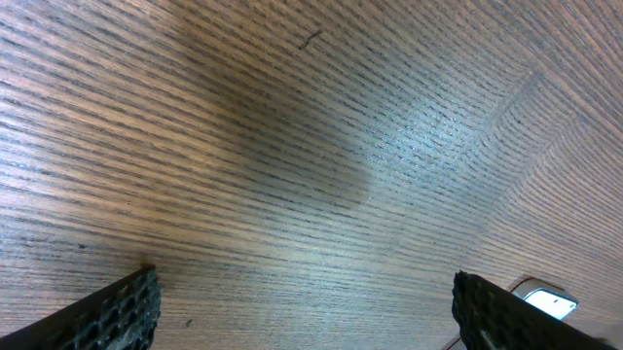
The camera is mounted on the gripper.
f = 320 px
Would you say the surface at [236, 305] or the surface at [59, 111] is farther from the camera? Tell me briefly.
the surface at [236, 305]

How far back from the lens is the surface at [234, 208]? Tell me briefly.
Depth: 0.094 metres.

What's the spatial distance between the surface at [564, 160] and the surface at [494, 119]? Tell me briefly.
About 0.055 metres, straight-line.

What is the depth value of the surface at [154, 251]? Answer in a sentence.
I'd say 0.093 metres.

What is the direct line distance between the surface at [59, 111] and the surface at [154, 251]? Tell me briefly.
roughly 0.045 metres

What depth would a depth sensor at the camera report for the surface at [564, 160]? Tell me briefly.
0.136 metres.

I'd like to know the distance between the surface at [236, 305] and the surface at [567, 65]. Tell me briefly.
~0.144 metres

